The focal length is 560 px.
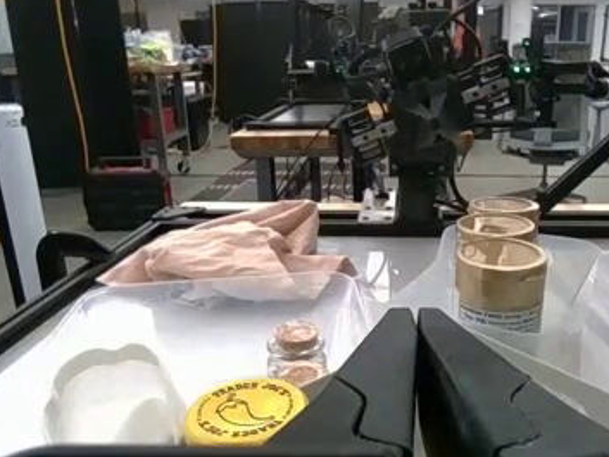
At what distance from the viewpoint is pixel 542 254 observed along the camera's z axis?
343mm

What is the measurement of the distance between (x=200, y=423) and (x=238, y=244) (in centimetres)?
37.4

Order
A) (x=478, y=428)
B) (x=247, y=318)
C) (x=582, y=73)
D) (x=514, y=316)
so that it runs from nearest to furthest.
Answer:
(x=478, y=428) < (x=514, y=316) < (x=247, y=318) < (x=582, y=73)

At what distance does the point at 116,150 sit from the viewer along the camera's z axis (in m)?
3.83

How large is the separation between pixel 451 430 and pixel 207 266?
0.49 metres

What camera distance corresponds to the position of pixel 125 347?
9.16 inches

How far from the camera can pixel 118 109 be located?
147.69 inches

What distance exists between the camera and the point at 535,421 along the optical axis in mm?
60

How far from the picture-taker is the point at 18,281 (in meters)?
2.46

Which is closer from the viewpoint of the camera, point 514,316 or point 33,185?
point 514,316

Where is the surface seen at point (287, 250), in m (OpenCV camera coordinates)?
(-0.017, 0.025, 0.620)

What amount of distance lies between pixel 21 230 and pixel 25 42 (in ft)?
6.34

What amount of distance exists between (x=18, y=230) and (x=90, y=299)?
6.612 feet

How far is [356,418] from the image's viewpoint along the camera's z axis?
63mm

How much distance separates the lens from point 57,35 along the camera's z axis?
12.188ft

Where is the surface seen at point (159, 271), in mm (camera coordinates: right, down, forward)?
(-142, 43, 573)

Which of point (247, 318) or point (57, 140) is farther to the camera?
point (57, 140)
